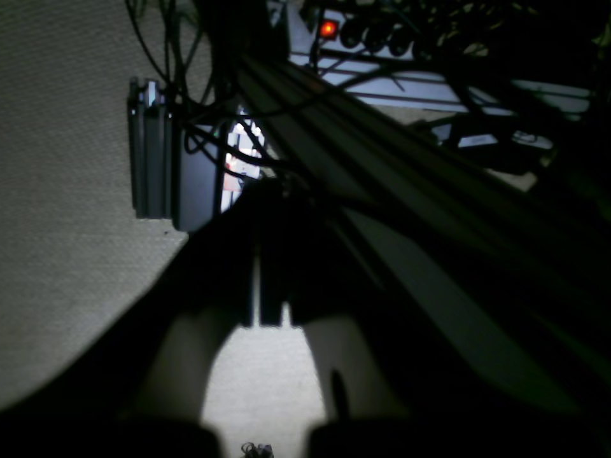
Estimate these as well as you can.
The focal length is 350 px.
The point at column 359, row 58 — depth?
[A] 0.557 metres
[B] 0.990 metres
[A] 0.557 metres
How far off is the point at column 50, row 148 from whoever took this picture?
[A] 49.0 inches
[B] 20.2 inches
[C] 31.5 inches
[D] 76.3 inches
[B] 20.2 inches
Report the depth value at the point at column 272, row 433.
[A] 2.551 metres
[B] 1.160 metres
[B] 1.160 metres
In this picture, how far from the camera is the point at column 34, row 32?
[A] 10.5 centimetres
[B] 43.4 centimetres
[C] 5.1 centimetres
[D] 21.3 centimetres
[B] 43.4 centimetres
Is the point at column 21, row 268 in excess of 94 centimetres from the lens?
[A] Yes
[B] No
[B] No
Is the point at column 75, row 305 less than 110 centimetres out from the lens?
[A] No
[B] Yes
[B] Yes
